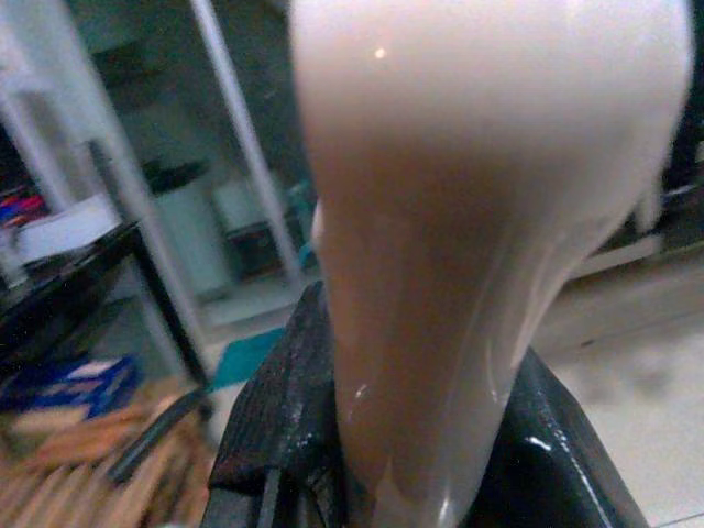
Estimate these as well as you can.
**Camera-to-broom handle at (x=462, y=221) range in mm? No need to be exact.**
52 mm.

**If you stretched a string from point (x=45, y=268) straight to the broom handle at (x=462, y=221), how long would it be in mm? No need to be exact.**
1186 mm.

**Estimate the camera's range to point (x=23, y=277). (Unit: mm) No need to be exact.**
966 mm.

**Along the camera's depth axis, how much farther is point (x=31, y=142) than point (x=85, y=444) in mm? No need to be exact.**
206 mm.

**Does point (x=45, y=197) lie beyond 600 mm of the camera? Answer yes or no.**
Yes.

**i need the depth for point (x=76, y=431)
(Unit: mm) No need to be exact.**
784 mm.

